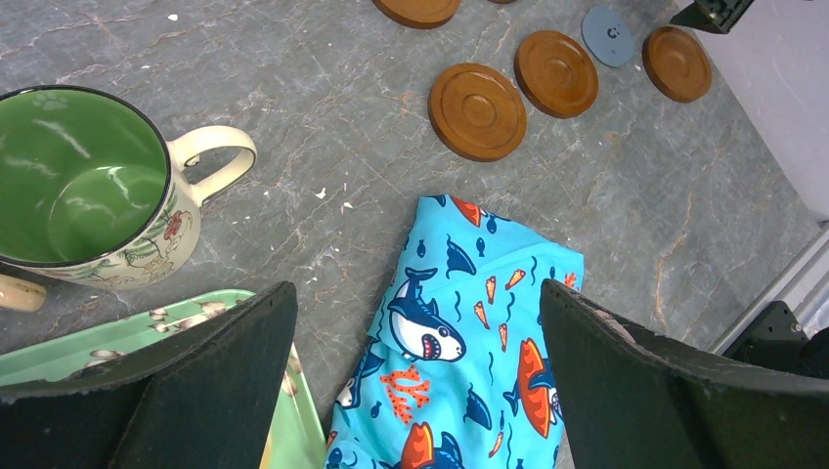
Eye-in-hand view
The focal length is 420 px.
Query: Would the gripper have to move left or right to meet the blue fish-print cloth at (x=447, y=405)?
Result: right
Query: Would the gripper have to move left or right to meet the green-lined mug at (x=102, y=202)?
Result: left
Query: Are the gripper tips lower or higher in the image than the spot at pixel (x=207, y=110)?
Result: lower
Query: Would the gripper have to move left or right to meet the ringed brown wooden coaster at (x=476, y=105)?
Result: right
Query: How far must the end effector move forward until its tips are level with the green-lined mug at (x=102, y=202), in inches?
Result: 5.5 inches
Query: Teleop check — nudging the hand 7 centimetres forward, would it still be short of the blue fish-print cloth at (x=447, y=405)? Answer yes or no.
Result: no
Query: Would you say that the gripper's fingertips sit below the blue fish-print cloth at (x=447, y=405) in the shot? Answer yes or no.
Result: no
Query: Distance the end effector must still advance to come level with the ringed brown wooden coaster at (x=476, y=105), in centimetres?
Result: 30.7 centimetres
